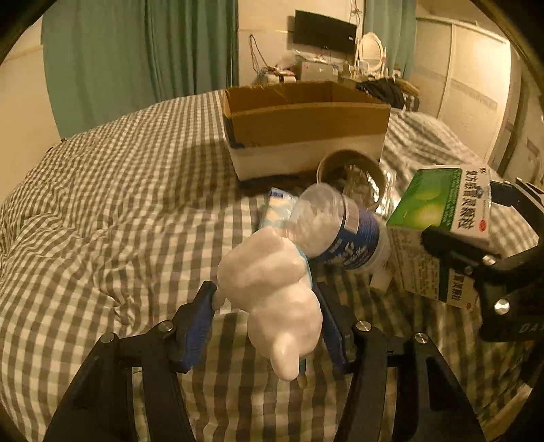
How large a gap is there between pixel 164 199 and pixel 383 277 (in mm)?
288

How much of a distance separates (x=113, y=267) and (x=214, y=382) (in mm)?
161

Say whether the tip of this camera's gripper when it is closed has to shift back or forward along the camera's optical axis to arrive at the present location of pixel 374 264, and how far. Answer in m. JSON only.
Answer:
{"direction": "forward", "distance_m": 0.035}

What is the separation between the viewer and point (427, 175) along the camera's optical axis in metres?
0.131

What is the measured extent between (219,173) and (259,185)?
7.8 cm

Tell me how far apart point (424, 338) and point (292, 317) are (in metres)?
0.057

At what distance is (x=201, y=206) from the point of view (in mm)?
250

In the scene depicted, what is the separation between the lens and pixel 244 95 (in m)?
0.318

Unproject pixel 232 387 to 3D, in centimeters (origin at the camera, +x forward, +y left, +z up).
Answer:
(11.8, 2.3, -11.0)

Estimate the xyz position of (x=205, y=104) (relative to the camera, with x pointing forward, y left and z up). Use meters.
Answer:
(0.492, 0.165, 0.360)

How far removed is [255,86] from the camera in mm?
311

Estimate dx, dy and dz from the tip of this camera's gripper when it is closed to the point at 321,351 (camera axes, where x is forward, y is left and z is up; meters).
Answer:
(0.012, -0.046, -0.058)

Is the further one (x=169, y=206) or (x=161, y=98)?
(x=161, y=98)

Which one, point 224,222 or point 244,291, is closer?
point 244,291

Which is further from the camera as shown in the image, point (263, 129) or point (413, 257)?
point (263, 129)

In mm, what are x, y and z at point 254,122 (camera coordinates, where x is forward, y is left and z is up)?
(196, 10, 115)

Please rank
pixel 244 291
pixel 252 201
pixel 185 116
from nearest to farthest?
pixel 244 291
pixel 252 201
pixel 185 116

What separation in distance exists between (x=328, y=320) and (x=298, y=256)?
0.103ft

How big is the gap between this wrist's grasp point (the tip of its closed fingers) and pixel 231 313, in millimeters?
43

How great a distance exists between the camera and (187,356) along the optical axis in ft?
0.206

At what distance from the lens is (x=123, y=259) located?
0.192 metres

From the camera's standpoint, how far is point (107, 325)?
0.146 metres

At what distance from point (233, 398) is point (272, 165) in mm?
236

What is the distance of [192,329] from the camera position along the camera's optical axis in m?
0.073

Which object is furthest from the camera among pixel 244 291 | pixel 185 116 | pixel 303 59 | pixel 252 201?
pixel 303 59

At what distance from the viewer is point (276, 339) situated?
0.073 metres

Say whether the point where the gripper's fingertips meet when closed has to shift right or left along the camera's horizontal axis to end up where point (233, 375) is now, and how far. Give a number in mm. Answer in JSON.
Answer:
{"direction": "left", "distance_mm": 22}
